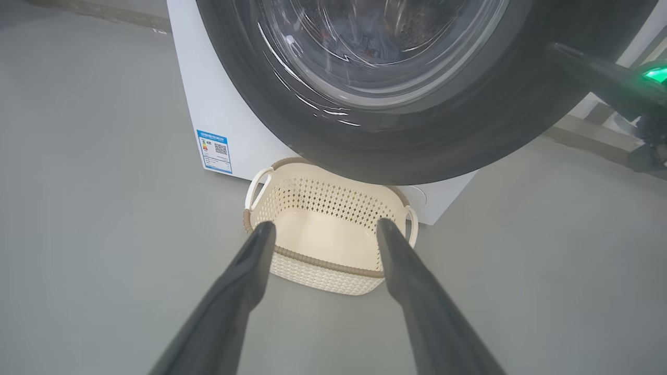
Which has the larger distance to the camera, the white washing machine at (209, 104) or the blue label at (213, 151)?
The blue label
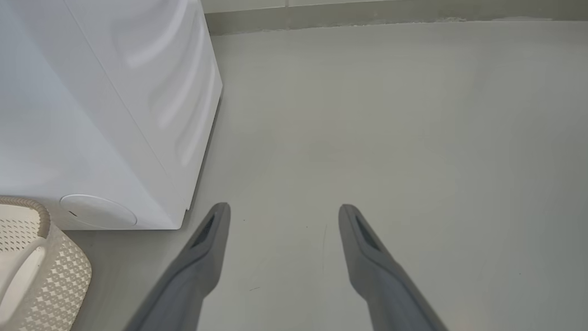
Which has the larger distance to the camera, the point at (504, 325) or the white washing machine at (58, 78)?
The point at (504, 325)
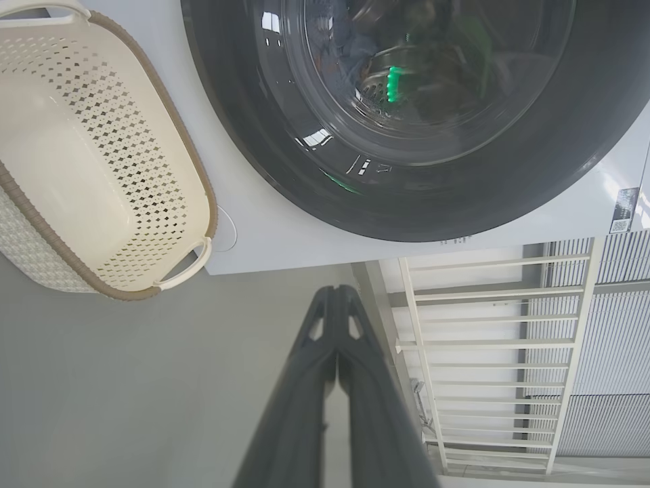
Which has the larger distance to the camera, the point at (537, 105) or the green light at (392, 84)?
The green light at (392, 84)
